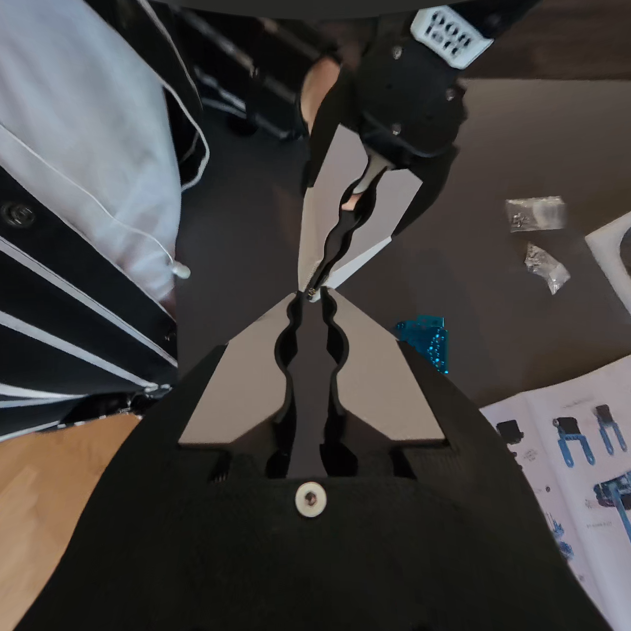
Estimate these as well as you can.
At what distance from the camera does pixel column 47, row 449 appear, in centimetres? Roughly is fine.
112 centimetres

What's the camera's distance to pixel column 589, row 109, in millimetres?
344 millimetres

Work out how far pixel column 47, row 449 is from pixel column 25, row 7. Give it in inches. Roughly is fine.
62 inches

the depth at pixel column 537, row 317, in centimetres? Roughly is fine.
30 centimetres

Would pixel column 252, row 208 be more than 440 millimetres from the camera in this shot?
No

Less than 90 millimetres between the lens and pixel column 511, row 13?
No

